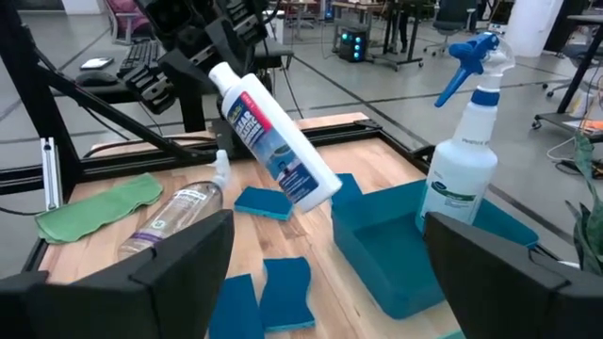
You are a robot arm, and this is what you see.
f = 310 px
Question: Which should a helper touch first if told to work through the objects from right to left in this photo, the spray bottle at column 465, row 160 or the white bottle at column 284, row 151?
Answer: The spray bottle

Question: If the items were listed from top to bottom as they appear in the image, would the white bottle at column 284, row 151 come before the blue sponge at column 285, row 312?
Answer: Yes

Question: If the camera photo were rotated 180 degrees, which side of the white bottle at column 284, row 151 would the spray bottle at column 465, row 160 appear on: left or right?
Answer: Left

